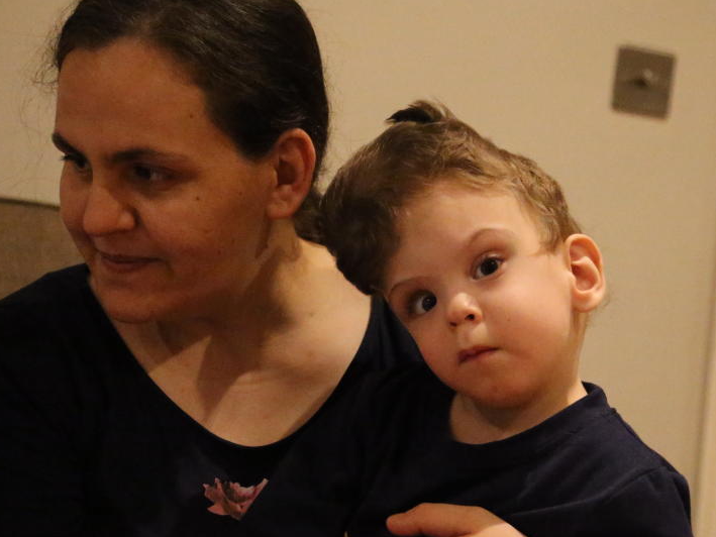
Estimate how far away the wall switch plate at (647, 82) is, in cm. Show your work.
Edge pixels: (647, 48), (637, 116)
Actual size ~ 13.3 cm
Size in pixels = sqrt((647 - 637)**2 + (116 - 48)**2) = 69 px
Focal length ~ 1050 px
Distance from the camera = focal length * actual size / size in pixels = 1050 * 13.3 / 69 = 202.4 cm
